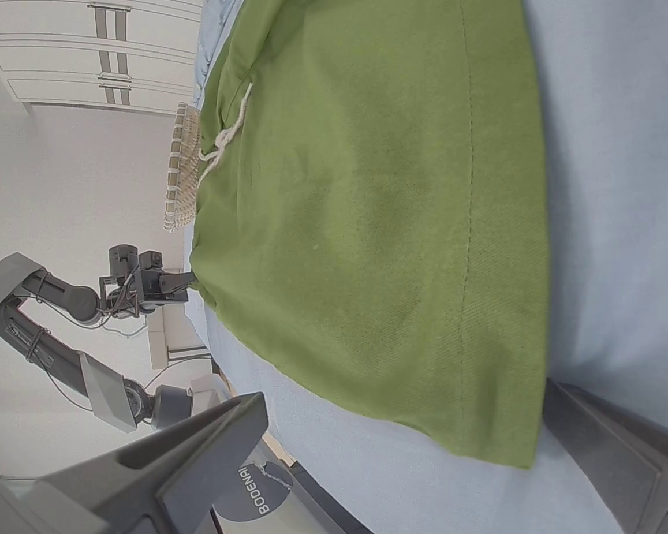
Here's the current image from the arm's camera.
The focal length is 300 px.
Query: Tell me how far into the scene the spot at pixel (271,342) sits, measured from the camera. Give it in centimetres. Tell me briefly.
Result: The depth of the spot at pixel (271,342) is 17.6 cm.
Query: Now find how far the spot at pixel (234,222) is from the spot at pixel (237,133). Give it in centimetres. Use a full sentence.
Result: The real-world distance between the spot at pixel (237,133) and the spot at pixel (234,222) is approximately 9.2 cm.
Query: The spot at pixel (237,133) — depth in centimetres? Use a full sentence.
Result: The z-distance from the camera to the spot at pixel (237,133) is 29.1 cm.
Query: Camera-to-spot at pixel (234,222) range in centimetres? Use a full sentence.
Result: The scene depth at the spot at pixel (234,222) is 28.8 cm.
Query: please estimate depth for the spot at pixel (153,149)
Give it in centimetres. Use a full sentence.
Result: From the viewpoint of this photo, the spot at pixel (153,149) is 235.9 cm away.
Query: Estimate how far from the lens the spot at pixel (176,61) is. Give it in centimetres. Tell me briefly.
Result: The spot at pixel (176,61) sits 157.7 cm from the camera.
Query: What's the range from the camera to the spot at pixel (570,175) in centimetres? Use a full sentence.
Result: The picture puts the spot at pixel (570,175) at a depth of 5.3 cm.
